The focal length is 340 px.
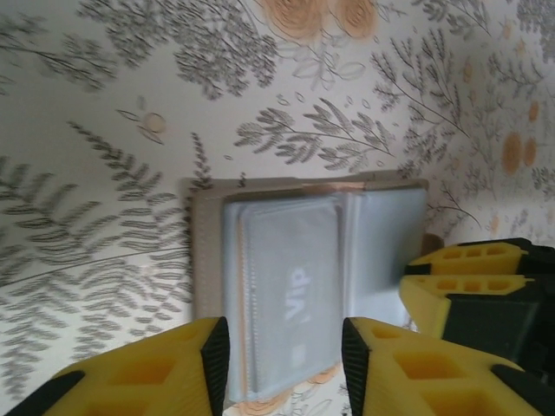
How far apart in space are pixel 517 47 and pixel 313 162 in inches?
9.64

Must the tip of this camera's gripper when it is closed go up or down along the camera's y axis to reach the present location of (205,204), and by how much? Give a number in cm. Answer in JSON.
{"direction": "up", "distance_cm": 3.6}

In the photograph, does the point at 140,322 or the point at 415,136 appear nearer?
the point at 140,322

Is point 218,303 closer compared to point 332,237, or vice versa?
point 218,303

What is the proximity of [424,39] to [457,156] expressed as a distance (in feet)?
0.297

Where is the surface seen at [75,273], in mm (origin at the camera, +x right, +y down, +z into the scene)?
(-74, 23, 121)

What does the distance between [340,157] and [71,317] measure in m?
0.145

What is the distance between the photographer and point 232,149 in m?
0.150

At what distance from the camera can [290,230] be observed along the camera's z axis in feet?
0.529

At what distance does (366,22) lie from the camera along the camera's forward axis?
0.608 feet

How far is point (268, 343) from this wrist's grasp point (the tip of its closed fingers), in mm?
74

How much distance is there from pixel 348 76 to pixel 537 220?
31.4cm

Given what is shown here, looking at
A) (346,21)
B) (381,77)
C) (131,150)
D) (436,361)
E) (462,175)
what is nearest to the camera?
(436,361)

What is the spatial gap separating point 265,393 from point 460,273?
0.426ft

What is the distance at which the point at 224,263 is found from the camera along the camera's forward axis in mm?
146

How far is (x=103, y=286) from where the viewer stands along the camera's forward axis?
12.7 cm

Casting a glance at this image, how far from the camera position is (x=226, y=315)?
0.148 meters

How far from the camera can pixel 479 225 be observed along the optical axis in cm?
28.9

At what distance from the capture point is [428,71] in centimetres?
22.2

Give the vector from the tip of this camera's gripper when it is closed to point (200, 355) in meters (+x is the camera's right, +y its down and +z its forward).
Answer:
(-0.018, -0.004, -0.025)

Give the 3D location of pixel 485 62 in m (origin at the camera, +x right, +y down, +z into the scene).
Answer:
(0.160, -0.114, 0.261)

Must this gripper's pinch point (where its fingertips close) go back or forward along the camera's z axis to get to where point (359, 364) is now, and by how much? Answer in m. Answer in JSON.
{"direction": "back", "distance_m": 0.018}

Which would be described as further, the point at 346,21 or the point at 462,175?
the point at 462,175

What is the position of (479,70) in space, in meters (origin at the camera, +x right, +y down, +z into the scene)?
(0.153, -0.106, 0.258)

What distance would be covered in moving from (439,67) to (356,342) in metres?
0.217

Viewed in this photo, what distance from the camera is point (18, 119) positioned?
0.107 meters

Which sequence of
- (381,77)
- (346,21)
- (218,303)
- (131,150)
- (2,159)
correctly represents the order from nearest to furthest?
(2,159), (131,150), (218,303), (346,21), (381,77)
